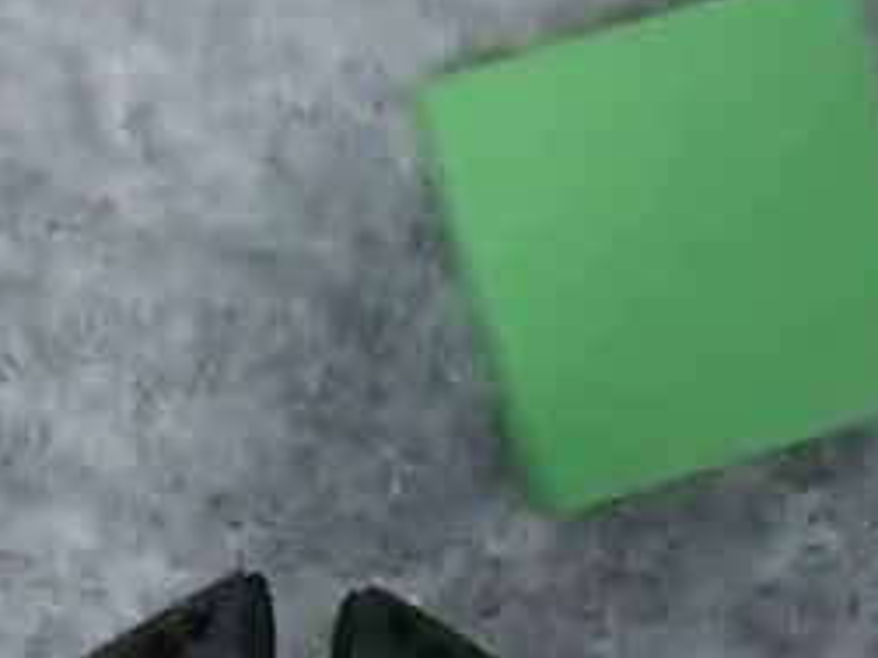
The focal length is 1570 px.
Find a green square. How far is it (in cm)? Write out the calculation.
Location: (690, 243)
Edges: (629, 26), (750, 453)
Apparent size = sqrt((750 - 629)^2 + (453 - 26)^2) = 444 px
Actual size ≈ 3.5 cm
Depth = focal length * actual size / apparent size = 1570 * 3.5 / 444 = 12.4 cm
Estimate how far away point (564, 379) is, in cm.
12.3
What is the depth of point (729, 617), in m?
0.135
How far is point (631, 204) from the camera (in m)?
0.123
